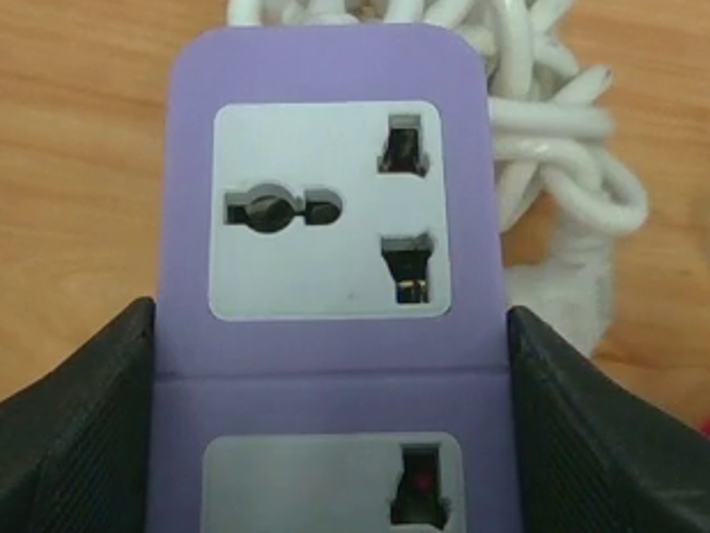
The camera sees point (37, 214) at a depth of 0.28 m.
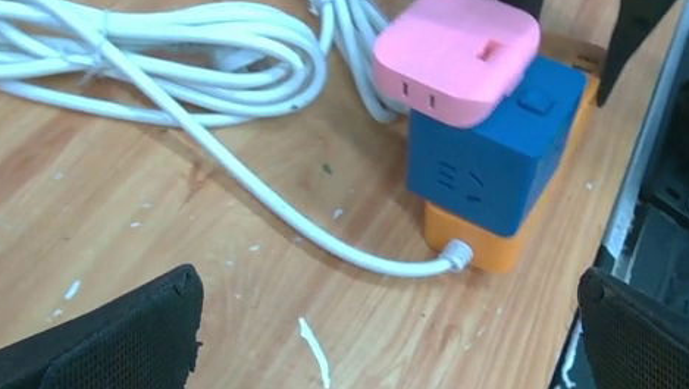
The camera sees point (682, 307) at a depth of 0.36 m.
